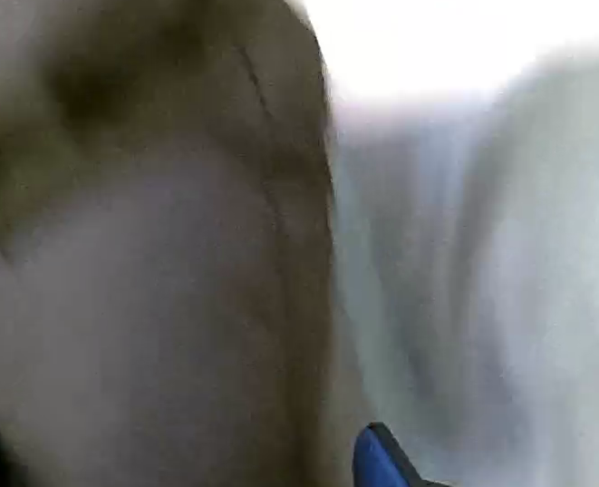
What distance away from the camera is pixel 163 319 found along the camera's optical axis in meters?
0.114

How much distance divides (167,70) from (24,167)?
42 mm

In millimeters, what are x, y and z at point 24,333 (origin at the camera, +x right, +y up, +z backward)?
(-61, -20, -112)

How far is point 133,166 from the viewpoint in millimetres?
121

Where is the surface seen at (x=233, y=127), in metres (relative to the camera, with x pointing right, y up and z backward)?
(-0.015, 0.027, -0.129)

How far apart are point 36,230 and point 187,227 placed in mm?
35

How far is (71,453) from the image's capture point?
4.23 inches

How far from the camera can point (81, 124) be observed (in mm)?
123

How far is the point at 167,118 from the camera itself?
0.413ft

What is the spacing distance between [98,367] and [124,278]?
2.0 centimetres

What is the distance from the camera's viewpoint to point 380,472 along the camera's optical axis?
10.7cm

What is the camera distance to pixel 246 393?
118mm

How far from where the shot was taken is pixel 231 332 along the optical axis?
118 mm

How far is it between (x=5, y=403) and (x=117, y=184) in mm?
57

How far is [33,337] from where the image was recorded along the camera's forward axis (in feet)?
0.367

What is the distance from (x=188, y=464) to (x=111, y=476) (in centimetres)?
1.7

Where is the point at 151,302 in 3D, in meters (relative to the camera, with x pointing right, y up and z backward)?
(-0.031, -0.012, -0.115)
